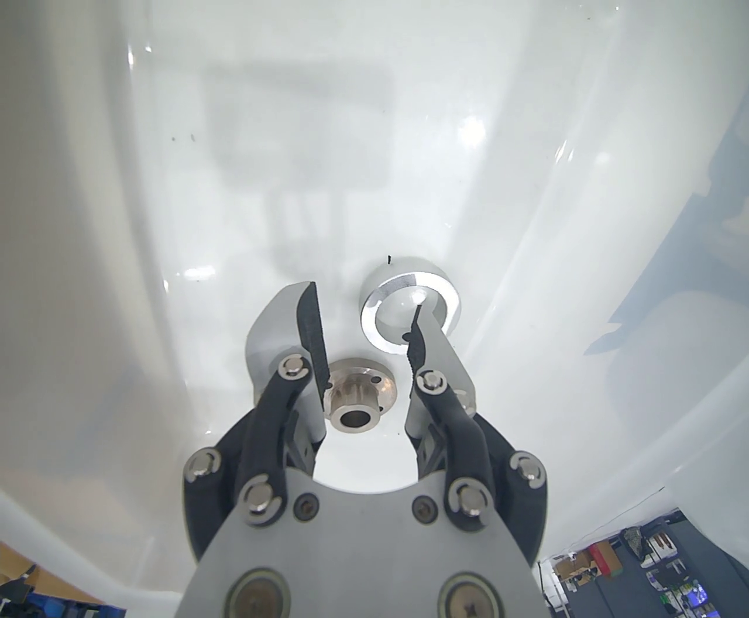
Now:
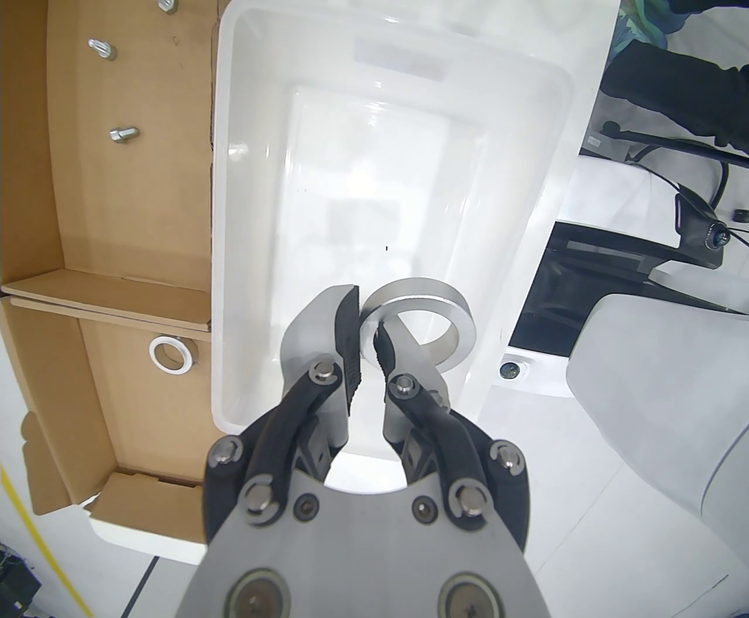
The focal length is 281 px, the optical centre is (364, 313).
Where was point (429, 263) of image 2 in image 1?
[468, 280]
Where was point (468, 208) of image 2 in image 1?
[557, 172]
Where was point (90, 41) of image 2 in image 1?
out of view
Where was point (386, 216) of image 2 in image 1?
[389, 194]
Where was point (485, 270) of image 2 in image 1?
[560, 284]
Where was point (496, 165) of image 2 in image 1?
[626, 82]
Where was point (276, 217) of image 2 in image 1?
[140, 207]
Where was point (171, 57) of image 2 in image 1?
out of view
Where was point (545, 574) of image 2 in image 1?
hidden
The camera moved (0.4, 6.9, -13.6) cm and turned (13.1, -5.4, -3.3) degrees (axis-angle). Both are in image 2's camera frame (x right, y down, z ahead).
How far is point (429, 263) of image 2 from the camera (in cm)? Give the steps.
Same point in image 1: (468, 280)
Lens distortion: small
With the camera's turn undone = (468, 280) rotated by (-13.1, 5.4, 3.3) degrees = (500, 352)
Parallax in y = 352 - 263 = 89 px
Pixels from centre = 352 - 313 = 39 px
Depth = (focal length * move down - pixels from centre * move ahead) / parallax = (281 * 6.9 - 39 * (-13.6)) / 89 = (1938.9 - (-530.4)) / 89 = 2469.3 / 89 = 27.7 cm
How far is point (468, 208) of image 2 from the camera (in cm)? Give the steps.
Same point in image 1: (557, 172)
Lens distortion: too large to triangulate
Estimated depth: about 25.9 cm
